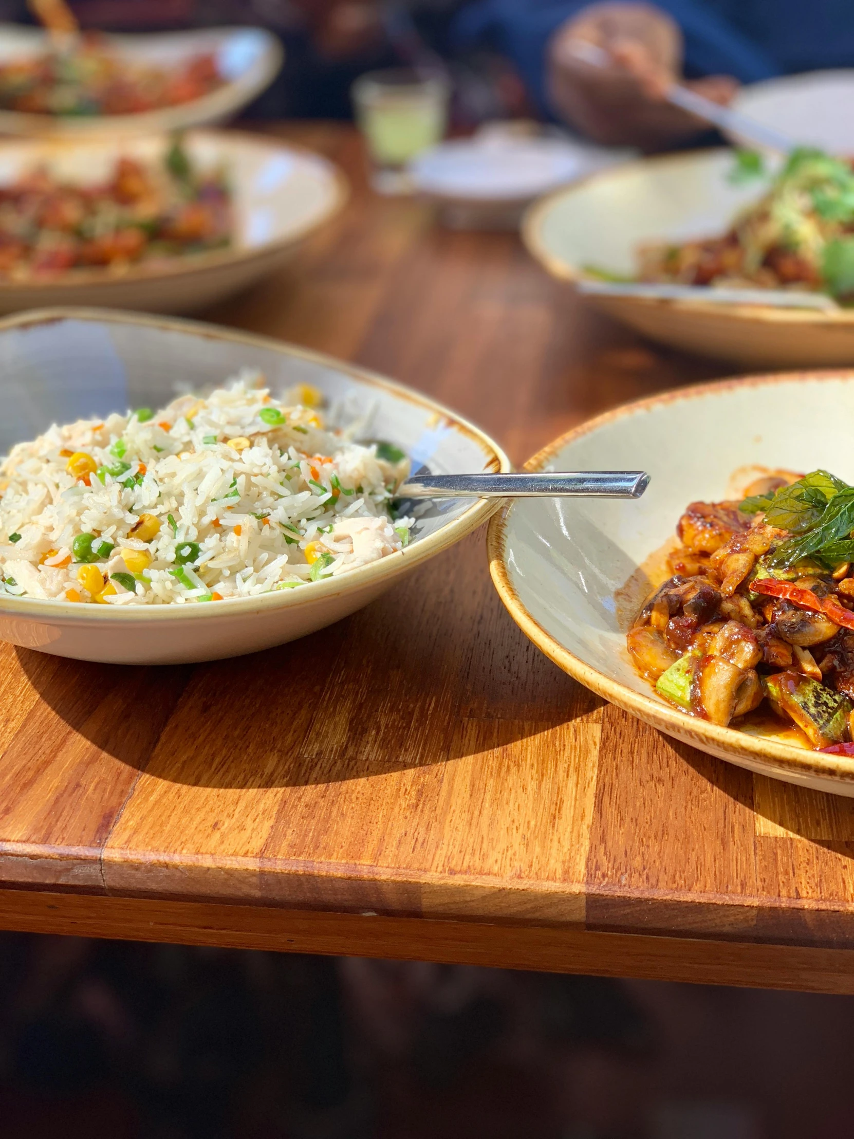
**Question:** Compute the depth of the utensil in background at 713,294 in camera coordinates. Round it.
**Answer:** 0.89 meters

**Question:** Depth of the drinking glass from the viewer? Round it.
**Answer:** 1.33 meters

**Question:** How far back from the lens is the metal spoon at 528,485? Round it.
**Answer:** 0.66 meters

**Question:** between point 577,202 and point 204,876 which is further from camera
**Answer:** point 577,202

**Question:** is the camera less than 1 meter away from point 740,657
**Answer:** yep

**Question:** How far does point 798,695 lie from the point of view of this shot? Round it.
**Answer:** 0.62 meters

